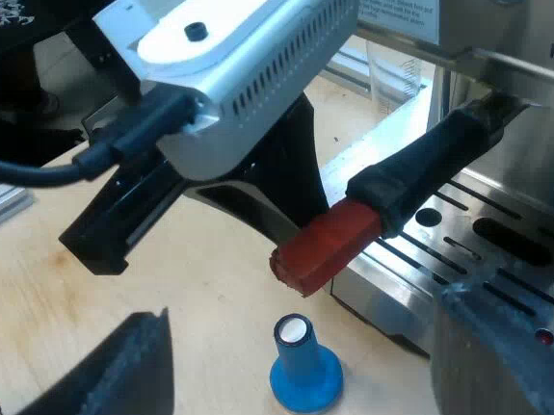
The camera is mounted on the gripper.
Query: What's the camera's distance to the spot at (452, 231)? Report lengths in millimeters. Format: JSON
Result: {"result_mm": 415}
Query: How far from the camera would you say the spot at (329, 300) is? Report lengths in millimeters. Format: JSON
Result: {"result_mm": 458}
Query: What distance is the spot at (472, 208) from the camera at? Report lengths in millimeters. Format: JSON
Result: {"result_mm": 427}
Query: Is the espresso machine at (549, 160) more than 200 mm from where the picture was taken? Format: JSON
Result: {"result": true}
